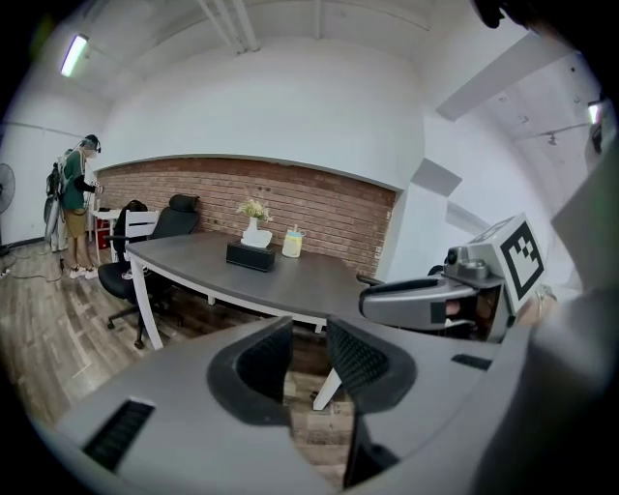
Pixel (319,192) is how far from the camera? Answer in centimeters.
116.1
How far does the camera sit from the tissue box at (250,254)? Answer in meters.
0.623
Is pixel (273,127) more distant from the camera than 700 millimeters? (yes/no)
yes
